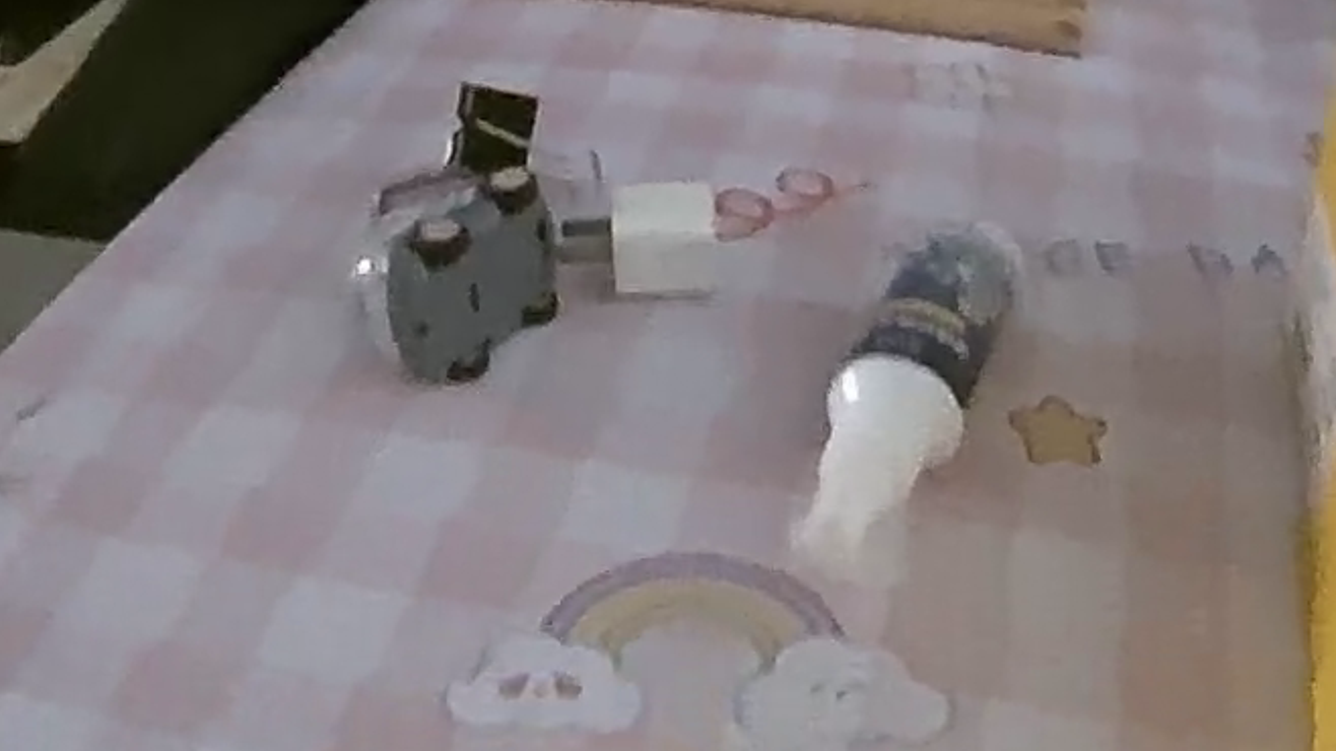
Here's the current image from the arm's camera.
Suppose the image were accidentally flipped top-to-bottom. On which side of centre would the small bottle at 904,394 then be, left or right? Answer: right
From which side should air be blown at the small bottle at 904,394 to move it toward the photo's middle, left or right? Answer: right
